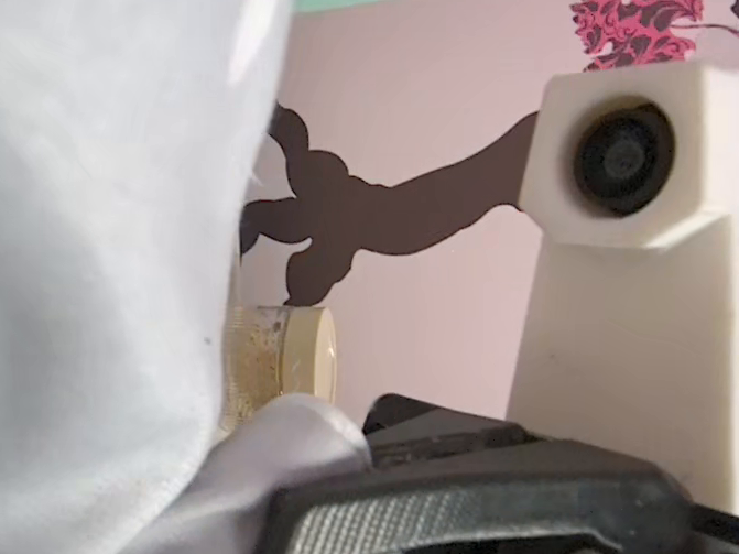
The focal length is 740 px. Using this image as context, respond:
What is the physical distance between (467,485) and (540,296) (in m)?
0.072

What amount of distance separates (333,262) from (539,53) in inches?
8.09

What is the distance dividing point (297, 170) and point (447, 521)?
0.556m

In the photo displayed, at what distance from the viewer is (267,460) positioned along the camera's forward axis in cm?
10.4

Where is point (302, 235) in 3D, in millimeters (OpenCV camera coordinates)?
(-62, -31, 652)

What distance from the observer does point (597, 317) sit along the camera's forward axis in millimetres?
175

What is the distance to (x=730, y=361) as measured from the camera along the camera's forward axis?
0.162m

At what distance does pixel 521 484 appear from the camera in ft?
0.411

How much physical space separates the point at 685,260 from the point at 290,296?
503 millimetres

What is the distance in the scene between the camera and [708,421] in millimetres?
161

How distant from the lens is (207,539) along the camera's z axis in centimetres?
9.5

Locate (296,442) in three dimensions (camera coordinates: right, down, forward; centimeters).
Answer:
(-1.1, 2.3, 10.7)

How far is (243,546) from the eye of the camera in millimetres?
97

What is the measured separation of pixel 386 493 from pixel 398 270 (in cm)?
53.4

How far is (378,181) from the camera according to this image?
645 millimetres

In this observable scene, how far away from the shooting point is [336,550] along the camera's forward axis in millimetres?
102

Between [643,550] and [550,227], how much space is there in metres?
0.065

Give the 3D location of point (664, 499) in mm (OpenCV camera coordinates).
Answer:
(49, 37, 141)
